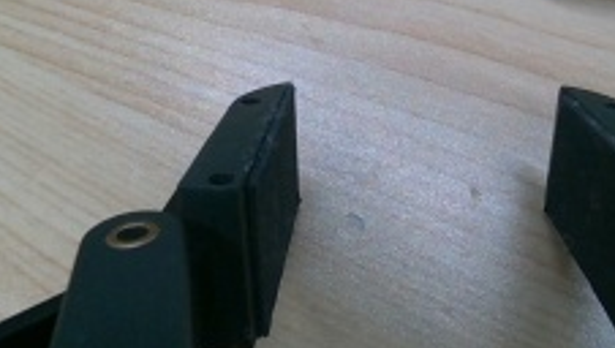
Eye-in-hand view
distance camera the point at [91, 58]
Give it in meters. 0.13 meters.
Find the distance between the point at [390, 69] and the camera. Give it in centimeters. 12 centimeters.
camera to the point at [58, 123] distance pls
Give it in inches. 5 inches.
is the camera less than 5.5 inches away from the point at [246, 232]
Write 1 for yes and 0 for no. 1
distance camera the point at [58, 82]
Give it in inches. 5 inches.
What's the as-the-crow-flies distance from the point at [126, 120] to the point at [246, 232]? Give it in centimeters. 6 centimeters.
